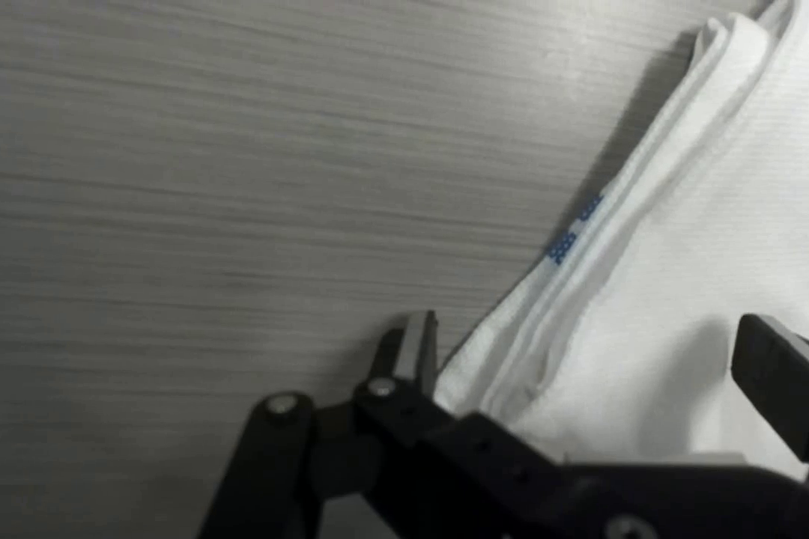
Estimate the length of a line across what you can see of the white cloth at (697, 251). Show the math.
Physical size ≈ 12.2 cm
Opposite edges: (697, 46), (697, 451)
Size in pixels = 451 - 46 = 405 px
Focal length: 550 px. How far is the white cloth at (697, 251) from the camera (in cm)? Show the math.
Distance from the camera = focal length × physical size / size in pixels = 550 × 12.2 / 405 = 16.6 cm
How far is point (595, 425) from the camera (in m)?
0.150
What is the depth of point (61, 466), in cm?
13.9
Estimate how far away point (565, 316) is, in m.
0.151
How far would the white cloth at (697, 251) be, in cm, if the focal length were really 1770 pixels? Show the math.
Distance from the camera = focal length × physical size / size in pixels = 1770 × 12.2 / 405 = 53.3 cm
